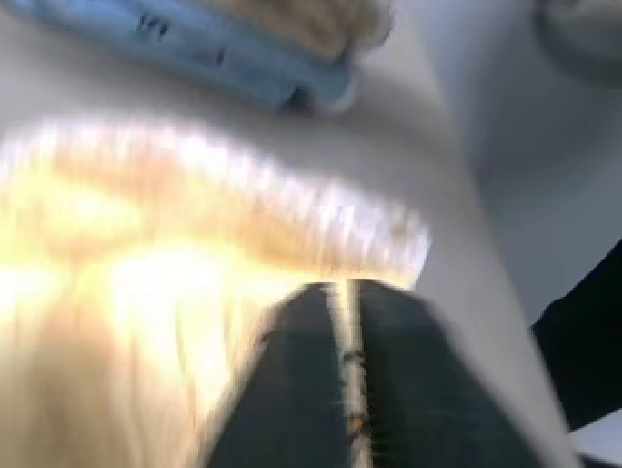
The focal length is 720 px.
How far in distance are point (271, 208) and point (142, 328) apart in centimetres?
4.5

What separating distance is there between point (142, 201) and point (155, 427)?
0.177 feet

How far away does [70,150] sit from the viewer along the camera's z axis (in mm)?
157

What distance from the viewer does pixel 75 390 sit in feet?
0.435

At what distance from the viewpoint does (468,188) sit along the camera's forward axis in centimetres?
39.8

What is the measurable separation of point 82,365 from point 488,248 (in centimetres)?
25.9

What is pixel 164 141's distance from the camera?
166 millimetres

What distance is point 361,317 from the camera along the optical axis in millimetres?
85

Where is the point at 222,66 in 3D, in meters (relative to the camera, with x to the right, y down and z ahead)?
(-0.042, -0.081, 0.344)

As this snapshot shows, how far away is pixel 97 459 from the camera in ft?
0.419

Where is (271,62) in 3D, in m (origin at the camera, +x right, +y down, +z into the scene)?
(-0.019, -0.083, 0.348)

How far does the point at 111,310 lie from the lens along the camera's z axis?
14.1 centimetres

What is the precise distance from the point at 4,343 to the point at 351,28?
0.843ft

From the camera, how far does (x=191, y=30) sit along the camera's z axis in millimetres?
332

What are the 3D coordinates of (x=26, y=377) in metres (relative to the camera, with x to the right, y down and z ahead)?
(-0.054, 0.027, 0.132)

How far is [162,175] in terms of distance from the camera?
0.539ft

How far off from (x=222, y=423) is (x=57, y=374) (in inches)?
3.06

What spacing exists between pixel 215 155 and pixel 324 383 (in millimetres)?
106
